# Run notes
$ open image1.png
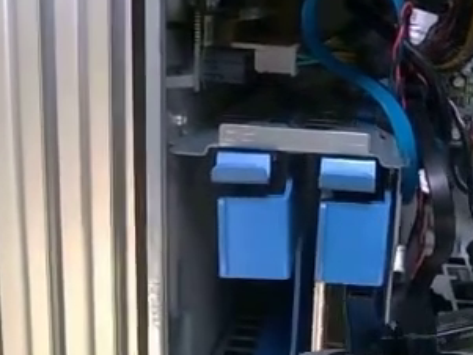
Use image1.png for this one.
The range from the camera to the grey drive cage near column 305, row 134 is 18.0cm.
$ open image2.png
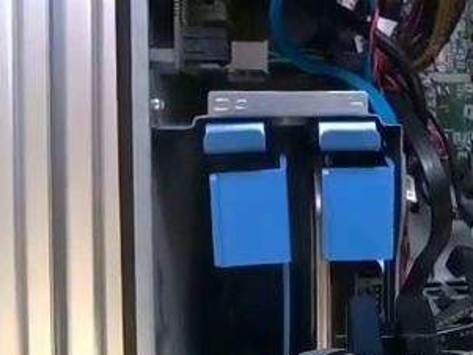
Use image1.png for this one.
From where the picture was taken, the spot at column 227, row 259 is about 19.4cm away.
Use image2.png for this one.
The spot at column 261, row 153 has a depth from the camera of 17.4cm.
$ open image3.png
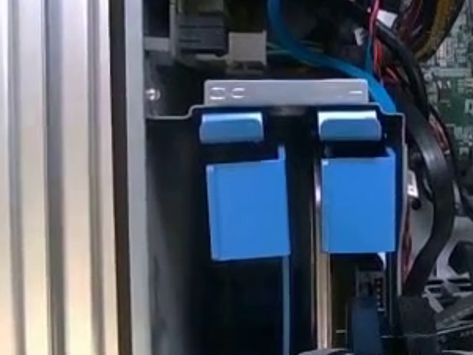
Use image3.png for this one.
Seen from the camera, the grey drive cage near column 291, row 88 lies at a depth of 16.5cm.
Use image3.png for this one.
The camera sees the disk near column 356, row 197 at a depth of 16.6cm.
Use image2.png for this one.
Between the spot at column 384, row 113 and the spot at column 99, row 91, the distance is 17.3cm.
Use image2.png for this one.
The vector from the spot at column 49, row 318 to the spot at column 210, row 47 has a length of 21.2cm.
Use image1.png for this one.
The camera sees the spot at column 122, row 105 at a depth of 35.6cm.
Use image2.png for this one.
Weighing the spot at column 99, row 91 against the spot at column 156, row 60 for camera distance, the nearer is the spot at column 156, row 60.
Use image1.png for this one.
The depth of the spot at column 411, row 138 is 21.7cm.
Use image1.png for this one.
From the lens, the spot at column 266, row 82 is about 23.7cm away.
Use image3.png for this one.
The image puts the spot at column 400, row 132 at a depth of 16.6cm.
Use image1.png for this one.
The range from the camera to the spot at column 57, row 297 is 39.6cm.
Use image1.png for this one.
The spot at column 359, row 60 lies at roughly 23.8cm from the camera.
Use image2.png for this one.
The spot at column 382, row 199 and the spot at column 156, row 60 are 7.4cm apart.
